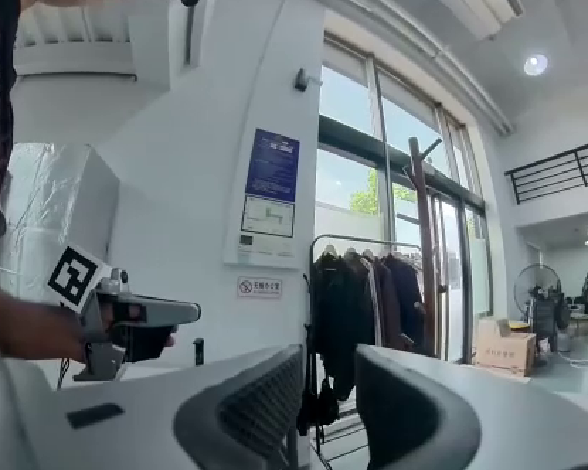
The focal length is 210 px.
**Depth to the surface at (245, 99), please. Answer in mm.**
It's 1328 millimeters away.

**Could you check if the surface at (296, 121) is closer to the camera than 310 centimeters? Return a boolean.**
true

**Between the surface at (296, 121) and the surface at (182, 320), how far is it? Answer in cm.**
About 148.8 centimeters.

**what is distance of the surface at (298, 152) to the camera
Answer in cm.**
I'd estimate 137.0 centimeters.

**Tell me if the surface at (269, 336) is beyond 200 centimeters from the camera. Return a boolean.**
false

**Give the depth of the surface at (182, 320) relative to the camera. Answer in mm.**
Depth: 250 millimeters.

